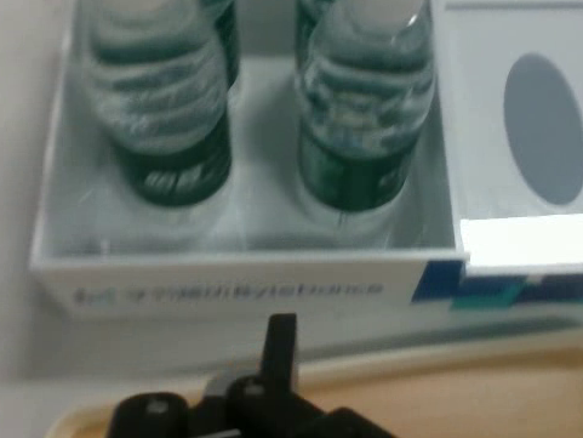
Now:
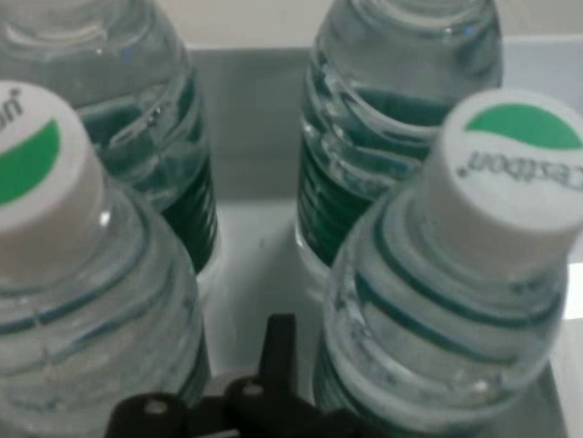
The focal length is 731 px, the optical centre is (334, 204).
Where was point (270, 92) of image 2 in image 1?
out of view
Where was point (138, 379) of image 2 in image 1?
[190, 102]
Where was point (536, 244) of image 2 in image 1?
[392, 3]
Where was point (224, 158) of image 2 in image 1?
[246, 25]
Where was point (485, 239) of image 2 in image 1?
[368, 2]
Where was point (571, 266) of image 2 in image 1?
[470, 82]
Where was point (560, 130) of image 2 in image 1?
out of view
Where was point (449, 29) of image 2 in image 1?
out of view
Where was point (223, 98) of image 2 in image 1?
out of view
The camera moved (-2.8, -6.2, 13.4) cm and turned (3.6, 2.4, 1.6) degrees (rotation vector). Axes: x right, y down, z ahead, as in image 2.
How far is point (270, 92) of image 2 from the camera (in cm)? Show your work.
In image 1: out of view, so can't triangulate
Depth ~ 30.8 cm
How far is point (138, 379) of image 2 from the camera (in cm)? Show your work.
In image 1: (190, 102)
Lens distortion: small
Corrected for the turn = (190, 102) rotated by (-3.6, -2.4, -1.6) degrees = (157, 152)
Parallax in y = 152 - 379 = -227 px
Pixels from centre = 152 - 204 = -52 px
Depth = (focal length * move down - pixels from centre * move ahead) / parallax = (731 * (-6.2) - (-52) * 13.4) / (-227) = (-4532.2 - (-696.8)) / (-227) = -3835.4 / (-227) = 16.9 cm
